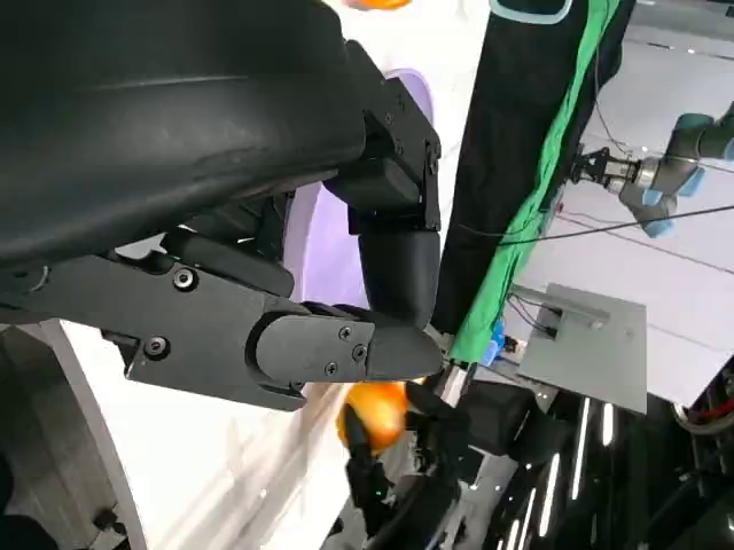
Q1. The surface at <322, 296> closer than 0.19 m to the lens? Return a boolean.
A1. False

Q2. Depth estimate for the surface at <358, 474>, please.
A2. The depth is 404 mm.

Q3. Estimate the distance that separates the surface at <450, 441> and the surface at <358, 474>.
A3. 88 mm or so.

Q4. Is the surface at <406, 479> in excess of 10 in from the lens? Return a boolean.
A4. True

